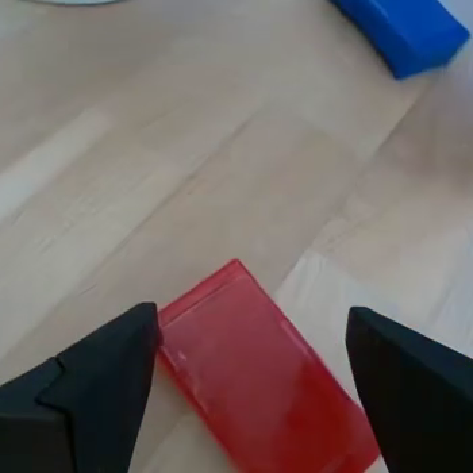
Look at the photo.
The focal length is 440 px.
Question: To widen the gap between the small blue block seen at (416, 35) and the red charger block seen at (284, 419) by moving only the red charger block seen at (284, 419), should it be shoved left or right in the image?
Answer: Left.

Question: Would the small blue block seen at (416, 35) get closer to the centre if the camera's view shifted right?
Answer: Yes.

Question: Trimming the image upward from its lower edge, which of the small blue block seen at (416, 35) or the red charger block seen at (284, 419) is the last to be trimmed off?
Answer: The small blue block.

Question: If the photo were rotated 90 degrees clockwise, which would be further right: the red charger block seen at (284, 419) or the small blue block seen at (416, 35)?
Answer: The small blue block.

